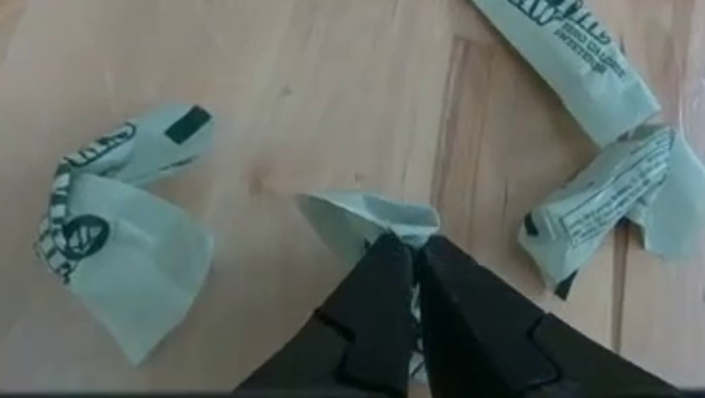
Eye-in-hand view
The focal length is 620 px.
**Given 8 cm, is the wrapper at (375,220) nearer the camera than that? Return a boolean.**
False

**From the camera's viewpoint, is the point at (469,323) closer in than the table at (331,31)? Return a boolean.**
True

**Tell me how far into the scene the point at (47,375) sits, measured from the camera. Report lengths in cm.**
10.5 cm

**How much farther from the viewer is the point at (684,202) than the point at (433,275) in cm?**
4.2 cm

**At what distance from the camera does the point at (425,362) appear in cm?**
10.2 cm

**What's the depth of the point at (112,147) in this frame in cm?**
9.9 cm

